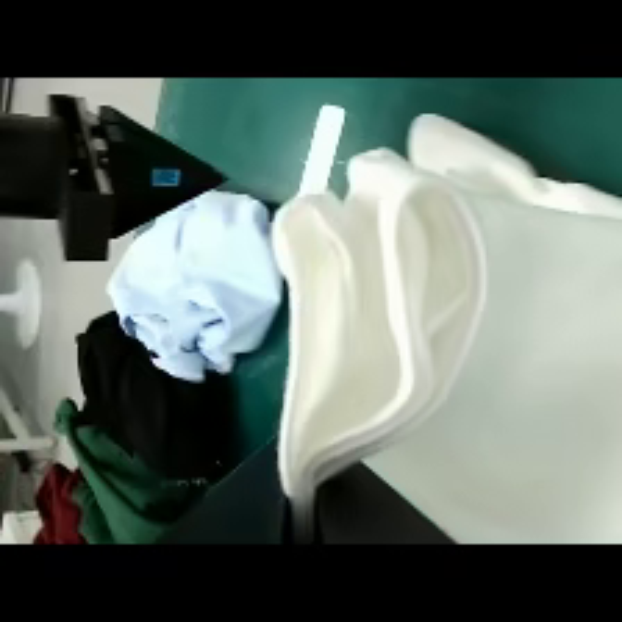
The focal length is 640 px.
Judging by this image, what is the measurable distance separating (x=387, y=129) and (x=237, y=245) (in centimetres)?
15.6

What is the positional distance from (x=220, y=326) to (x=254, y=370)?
6.9cm

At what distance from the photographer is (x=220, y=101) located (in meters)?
0.624

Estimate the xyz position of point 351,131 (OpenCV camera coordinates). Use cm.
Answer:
(6.3, -16.5, 49.1)

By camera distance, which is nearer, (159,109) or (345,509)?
(345,509)

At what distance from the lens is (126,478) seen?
699mm

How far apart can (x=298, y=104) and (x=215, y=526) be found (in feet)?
1.608

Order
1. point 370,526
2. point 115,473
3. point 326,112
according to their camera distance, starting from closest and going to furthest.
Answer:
point 370,526 < point 326,112 < point 115,473

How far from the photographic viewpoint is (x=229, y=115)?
61.4 cm

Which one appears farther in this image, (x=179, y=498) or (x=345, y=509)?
(x=179, y=498)

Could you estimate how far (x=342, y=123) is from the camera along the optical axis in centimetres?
49.8

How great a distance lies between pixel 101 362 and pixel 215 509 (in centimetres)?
57.8

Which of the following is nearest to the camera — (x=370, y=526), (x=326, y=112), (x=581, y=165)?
(x=370, y=526)

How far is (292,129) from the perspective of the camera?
0.543 meters

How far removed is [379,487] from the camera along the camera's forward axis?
0.127 m

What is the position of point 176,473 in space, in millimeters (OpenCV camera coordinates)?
(-96, 131, 650)

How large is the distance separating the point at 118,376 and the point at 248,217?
0.760 ft

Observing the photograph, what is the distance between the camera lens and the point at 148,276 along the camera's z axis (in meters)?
0.608

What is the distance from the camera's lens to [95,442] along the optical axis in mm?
727

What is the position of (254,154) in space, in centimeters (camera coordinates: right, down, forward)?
(-1.5, -17.6, 58.5)

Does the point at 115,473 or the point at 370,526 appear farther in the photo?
the point at 115,473

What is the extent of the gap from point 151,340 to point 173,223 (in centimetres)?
11.0

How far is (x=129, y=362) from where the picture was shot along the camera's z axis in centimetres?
65.4
